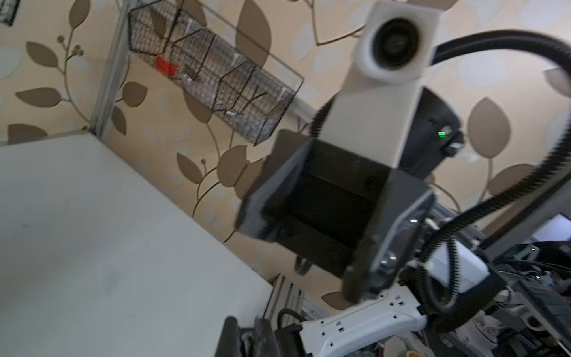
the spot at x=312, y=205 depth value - 171 millimeters
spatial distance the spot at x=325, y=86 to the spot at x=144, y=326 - 602 millimeters
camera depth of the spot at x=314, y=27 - 615 millimeters
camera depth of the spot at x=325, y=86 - 640 millimeters
